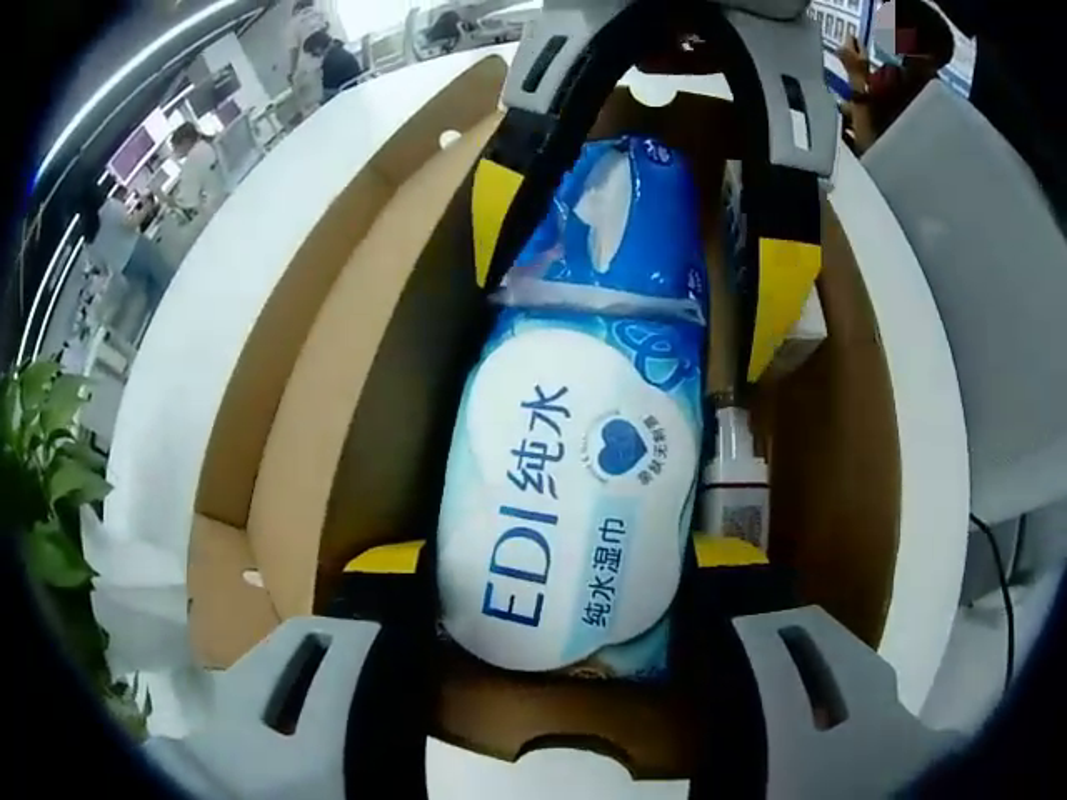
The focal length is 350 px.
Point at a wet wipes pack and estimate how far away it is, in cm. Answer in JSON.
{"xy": [576, 437], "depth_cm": 10.3}
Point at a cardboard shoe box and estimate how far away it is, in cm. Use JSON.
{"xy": [324, 467], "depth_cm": 8.4}
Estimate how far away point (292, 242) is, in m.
0.284
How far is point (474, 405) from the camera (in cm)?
11.3
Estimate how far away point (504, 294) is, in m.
0.147
